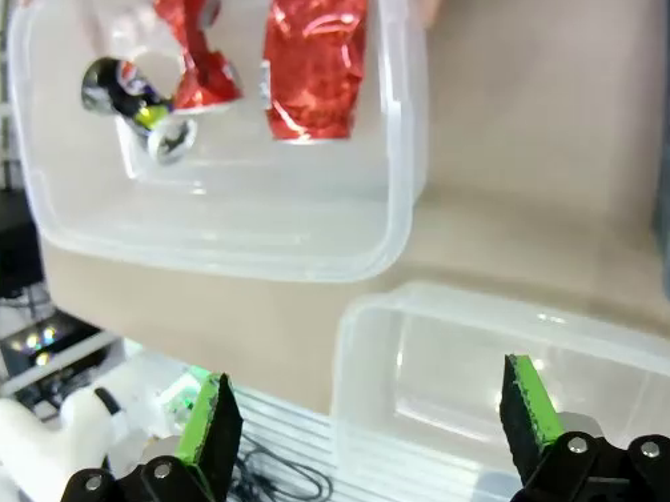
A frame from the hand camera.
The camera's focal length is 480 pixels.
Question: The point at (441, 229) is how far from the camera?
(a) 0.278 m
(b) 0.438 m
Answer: (b)

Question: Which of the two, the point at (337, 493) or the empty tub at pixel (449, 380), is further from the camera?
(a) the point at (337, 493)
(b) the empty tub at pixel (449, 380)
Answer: (a)

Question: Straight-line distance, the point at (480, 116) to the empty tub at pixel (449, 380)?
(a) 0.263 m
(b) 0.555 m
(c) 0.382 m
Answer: (a)

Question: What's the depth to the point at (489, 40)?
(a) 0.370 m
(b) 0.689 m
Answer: (a)

